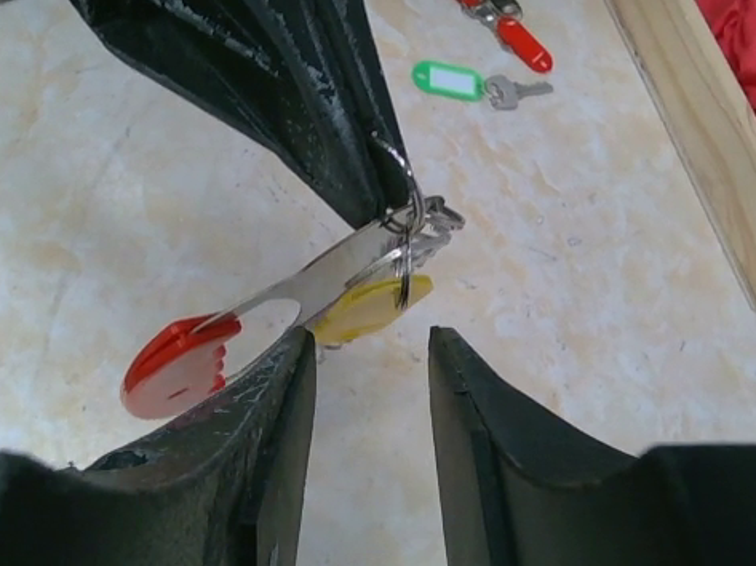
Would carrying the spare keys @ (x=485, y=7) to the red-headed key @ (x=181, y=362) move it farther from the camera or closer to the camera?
closer
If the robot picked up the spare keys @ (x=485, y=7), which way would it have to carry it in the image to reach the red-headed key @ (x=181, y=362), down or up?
down
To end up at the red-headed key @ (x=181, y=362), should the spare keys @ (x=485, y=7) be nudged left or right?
left
